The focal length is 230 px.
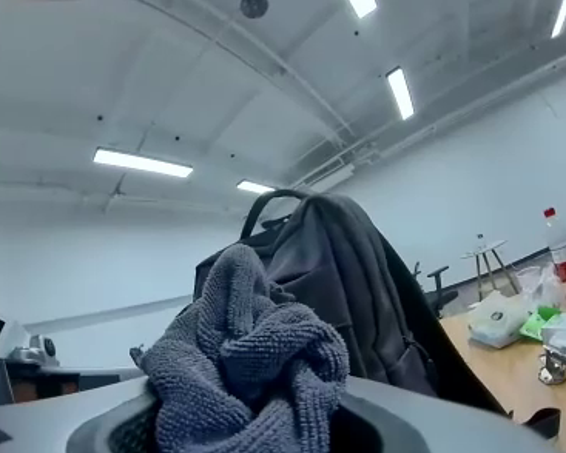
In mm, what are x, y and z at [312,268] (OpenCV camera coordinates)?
(30, 42, 232)

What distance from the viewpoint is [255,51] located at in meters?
2.329

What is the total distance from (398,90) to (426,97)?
5.615 ft

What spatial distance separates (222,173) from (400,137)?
331.7cm

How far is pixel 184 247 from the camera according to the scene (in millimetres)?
4023

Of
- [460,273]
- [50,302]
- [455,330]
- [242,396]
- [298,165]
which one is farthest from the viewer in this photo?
[298,165]

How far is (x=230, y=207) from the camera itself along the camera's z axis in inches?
201.14

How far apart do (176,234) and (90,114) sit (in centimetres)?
246.7

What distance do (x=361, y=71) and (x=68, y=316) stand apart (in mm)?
5336

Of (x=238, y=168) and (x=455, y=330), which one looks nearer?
(x=455, y=330)

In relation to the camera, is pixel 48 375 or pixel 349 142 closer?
pixel 48 375

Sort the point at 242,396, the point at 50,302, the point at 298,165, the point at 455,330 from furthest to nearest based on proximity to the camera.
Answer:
the point at 298,165 > the point at 50,302 > the point at 455,330 > the point at 242,396

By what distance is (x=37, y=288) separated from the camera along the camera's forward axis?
6.129ft

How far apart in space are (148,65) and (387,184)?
14.096ft

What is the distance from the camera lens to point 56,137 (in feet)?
6.172

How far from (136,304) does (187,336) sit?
3.705 meters

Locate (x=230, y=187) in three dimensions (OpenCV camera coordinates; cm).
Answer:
(-103.6, -80.4, 460.6)

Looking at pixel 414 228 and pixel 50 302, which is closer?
pixel 50 302

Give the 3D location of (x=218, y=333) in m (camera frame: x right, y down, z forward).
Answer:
(-0.025, 0.042, 0.084)

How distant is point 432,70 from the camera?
3.443 m

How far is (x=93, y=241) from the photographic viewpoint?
270.9cm

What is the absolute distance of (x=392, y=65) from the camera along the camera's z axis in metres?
3.239

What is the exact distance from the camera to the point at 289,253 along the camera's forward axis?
0.965 ft
